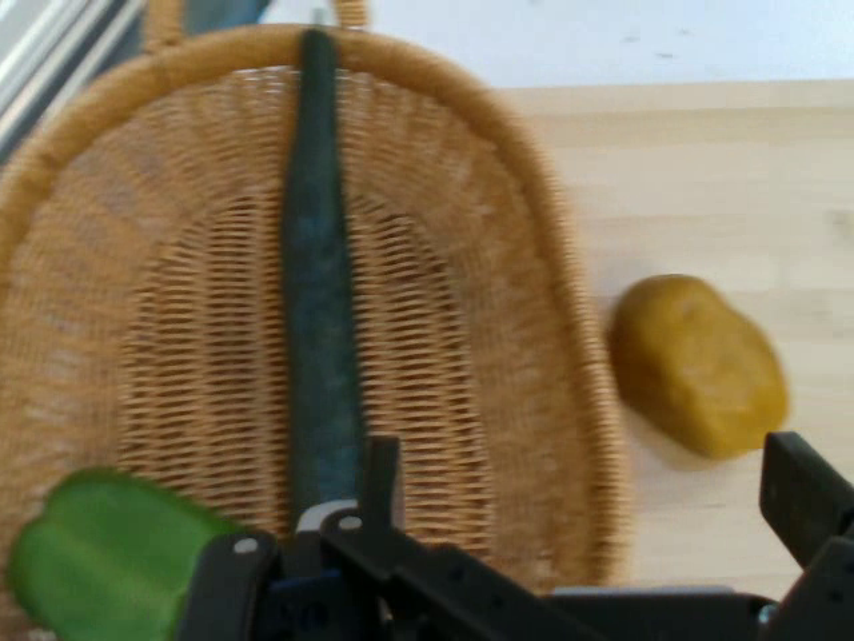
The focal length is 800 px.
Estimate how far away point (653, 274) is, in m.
0.430
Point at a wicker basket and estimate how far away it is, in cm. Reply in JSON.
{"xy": [143, 353], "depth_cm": 40.1}
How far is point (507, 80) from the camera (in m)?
0.489
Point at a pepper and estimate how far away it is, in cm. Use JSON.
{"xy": [102, 566], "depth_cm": 31.8}
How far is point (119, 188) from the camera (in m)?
0.407
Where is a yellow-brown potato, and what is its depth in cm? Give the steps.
Position in the image: (698, 370)
Edge pixels: (651, 419), (741, 314)
Span in pixels = √((741 - 651)² + (419 - 314)²) = 138 px
Physical span ≈ 6.3 cm
Depth = focal length × physical span / span in pixels = 800 × 6.3 / 138 = 36.5 cm
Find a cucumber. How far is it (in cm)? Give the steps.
Position in the image: (324, 390)
Edge pixels: (281, 277), (351, 274)
Span in pixels = √((351 - 281)² + (277 - 274)²) = 70 px
Physical span ≈ 3.1 cm
Depth = focal length × physical span / span in pixels = 800 × 3.1 / 70 = 35.4 cm
